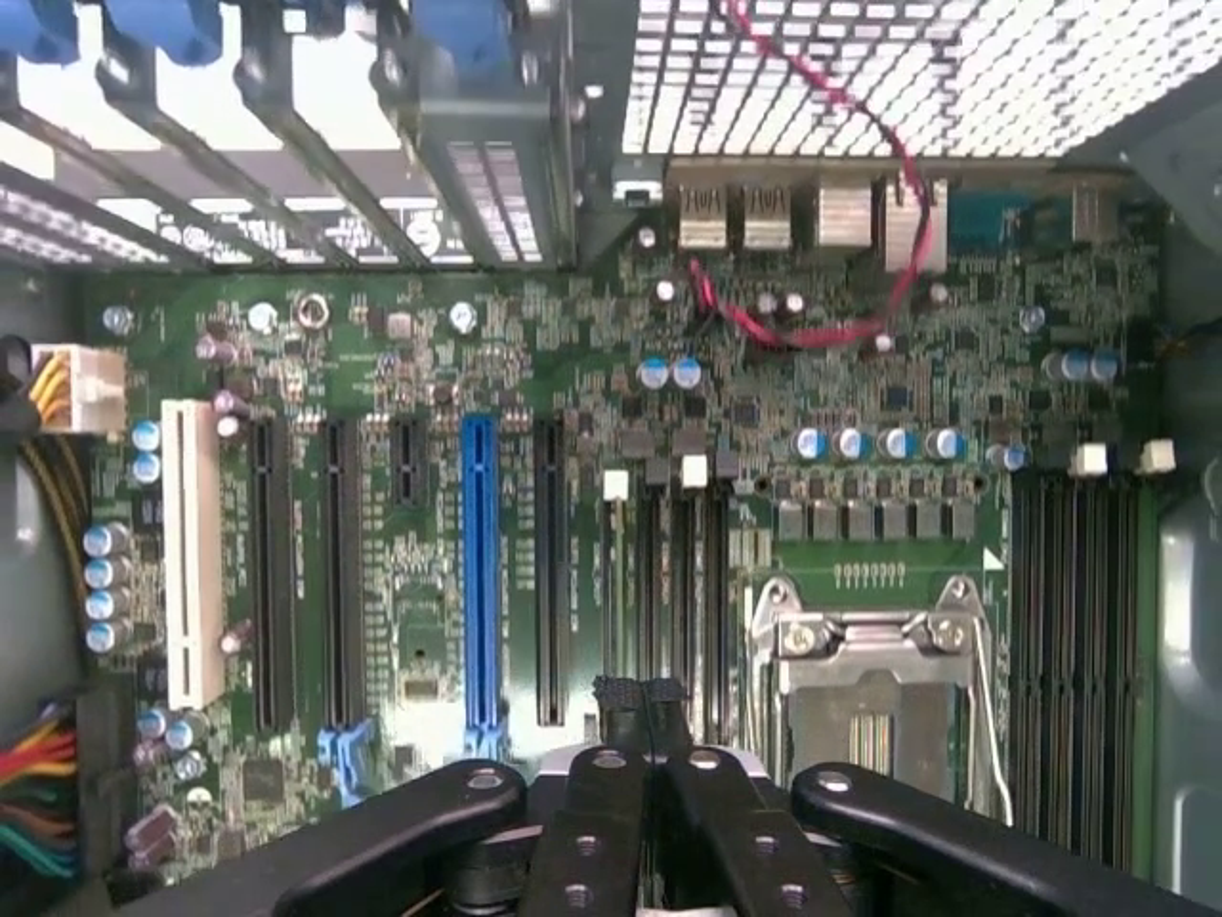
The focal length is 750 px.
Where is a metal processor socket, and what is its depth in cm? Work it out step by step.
Position in the image: (884, 692)
Edges: (751, 700), (991, 698)
Span in the image = √((991 − 751)² + (700 − 698)²) = 240 px
Actual span ≈ 7.5 cm
Distance = focal length × actual span ÷ span in the image = 750 × 7.5 ÷ 240 = 23.4 cm
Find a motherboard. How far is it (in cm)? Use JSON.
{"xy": [422, 505], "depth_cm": 22.3}
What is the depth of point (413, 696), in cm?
22.5
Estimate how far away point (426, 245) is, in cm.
19.5
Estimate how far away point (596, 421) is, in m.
0.225
